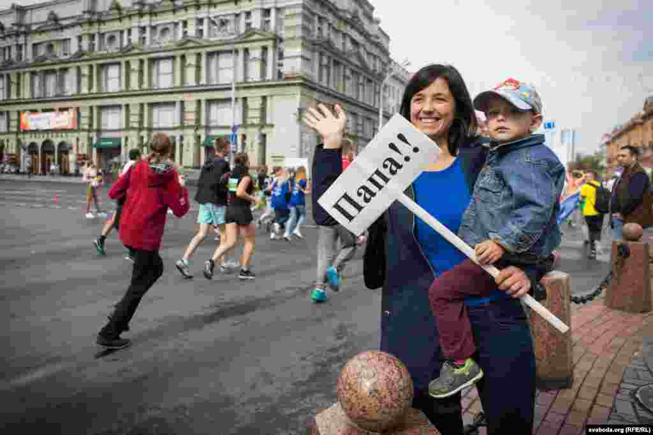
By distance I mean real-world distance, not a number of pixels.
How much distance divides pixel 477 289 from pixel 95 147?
54.1m

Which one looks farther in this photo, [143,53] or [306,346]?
[143,53]

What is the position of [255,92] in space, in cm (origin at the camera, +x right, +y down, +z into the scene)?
(-618, -1091, 4247)

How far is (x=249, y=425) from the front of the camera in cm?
323

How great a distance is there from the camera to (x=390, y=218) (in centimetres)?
213

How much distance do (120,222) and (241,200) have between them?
3.16 meters

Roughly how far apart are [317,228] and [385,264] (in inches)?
542

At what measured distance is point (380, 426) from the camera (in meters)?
1.54

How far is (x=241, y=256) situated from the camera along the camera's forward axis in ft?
32.6

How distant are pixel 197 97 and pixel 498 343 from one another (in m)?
45.7

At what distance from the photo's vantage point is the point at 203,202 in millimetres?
8492

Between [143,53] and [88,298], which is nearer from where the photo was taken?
[88,298]

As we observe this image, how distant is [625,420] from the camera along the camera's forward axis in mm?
3318

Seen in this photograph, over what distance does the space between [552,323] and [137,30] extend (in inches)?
2075

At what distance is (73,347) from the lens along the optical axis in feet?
15.2

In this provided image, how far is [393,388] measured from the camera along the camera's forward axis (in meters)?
1.55

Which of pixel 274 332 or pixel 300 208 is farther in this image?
pixel 300 208

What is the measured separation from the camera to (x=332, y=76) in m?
47.3

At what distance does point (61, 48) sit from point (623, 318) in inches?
2366

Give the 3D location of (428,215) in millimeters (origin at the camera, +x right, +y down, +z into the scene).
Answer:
(383, -7, 1831)

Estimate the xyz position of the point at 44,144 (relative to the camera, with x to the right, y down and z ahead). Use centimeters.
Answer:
(-3127, -815, 5431)

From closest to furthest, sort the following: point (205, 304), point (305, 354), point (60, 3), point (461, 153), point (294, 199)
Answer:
point (461, 153)
point (305, 354)
point (205, 304)
point (294, 199)
point (60, 3)

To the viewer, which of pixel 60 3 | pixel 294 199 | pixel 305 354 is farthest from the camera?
pixel 60 3
